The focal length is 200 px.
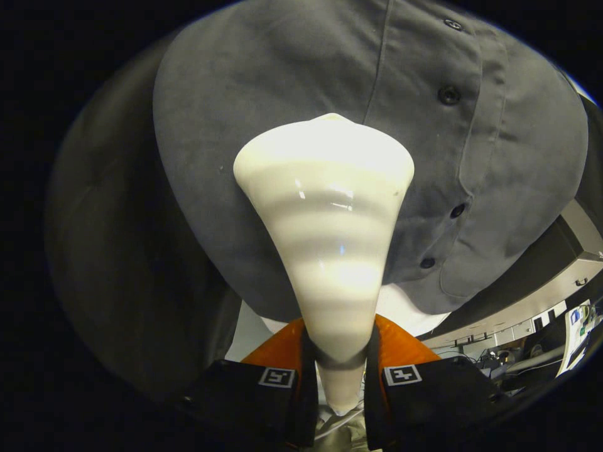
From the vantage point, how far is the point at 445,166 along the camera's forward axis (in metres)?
0.119

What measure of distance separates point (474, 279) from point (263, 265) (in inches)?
11.01

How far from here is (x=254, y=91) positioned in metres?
0.101

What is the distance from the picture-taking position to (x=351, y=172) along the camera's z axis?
101mm

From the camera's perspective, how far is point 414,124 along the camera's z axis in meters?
0.104

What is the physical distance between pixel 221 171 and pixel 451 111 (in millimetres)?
183

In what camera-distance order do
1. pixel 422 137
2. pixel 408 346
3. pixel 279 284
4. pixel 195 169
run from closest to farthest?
pixel 408 346, pixel 422 137, pixel 195 169, pixel 279 284

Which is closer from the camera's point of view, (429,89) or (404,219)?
(429,89)

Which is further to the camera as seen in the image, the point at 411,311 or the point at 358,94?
the point at 411,311

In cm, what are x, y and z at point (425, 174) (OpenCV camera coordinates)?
(9.1, -4.6, 12.6)

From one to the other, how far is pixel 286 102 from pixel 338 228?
10.0cm

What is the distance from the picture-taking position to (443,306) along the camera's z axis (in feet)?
0.790

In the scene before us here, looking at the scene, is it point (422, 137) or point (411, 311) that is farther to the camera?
point (411, 311)

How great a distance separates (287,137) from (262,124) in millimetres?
34

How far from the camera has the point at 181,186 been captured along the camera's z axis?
0.163 m

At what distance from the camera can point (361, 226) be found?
103 mm

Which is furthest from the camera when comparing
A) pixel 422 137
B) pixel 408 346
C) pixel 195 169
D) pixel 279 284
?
pixel 279 284

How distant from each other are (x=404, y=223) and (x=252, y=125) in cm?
15.3

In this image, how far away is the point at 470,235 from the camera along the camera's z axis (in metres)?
0.158

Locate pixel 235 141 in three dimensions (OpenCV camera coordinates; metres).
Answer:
(-0.052, -0.071, 0.132)

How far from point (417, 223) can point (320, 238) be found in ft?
0.347

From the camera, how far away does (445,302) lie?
235mm

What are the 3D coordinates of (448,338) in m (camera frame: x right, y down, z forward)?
(0.494, 0.470, 0.458)
